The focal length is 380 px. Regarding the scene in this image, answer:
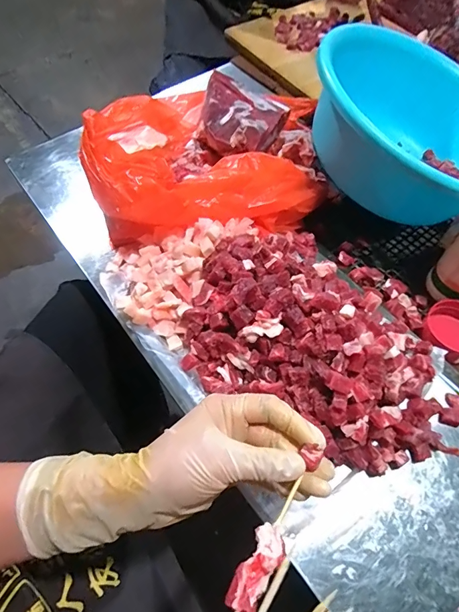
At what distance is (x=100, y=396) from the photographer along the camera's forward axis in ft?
1.518

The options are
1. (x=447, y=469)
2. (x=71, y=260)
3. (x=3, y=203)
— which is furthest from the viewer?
(x=3, y=203)

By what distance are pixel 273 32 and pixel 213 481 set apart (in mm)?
778

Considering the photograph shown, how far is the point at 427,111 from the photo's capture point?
0.536m

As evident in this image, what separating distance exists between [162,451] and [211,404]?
4.5 centimetres

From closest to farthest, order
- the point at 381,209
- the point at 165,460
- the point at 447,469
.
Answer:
the point at 165,460 → the point at 447,469 → the point at 381,209

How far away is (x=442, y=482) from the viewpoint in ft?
1.115

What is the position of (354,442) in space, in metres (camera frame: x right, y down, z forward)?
(0.106, 0.116, 0.321)

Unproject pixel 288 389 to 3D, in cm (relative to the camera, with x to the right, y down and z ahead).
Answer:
(5.3, 7.4, 33.9)

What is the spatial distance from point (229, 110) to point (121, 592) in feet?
1.895

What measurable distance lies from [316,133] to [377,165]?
0.090m

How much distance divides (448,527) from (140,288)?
14.10 inches

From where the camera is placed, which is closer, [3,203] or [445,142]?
[445,142]

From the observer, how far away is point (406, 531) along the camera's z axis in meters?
0.321

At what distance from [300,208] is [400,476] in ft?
1.008

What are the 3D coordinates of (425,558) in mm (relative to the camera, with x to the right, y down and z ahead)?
(160, 207, 310)

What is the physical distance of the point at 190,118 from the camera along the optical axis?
59.0cm

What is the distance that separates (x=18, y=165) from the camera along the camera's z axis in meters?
0.571

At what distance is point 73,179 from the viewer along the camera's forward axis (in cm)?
54.3

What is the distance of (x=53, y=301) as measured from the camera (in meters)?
0.529

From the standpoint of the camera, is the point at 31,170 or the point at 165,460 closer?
the point at 165,460

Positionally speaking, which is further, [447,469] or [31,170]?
[31,170]

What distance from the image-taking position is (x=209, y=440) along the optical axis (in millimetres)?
243
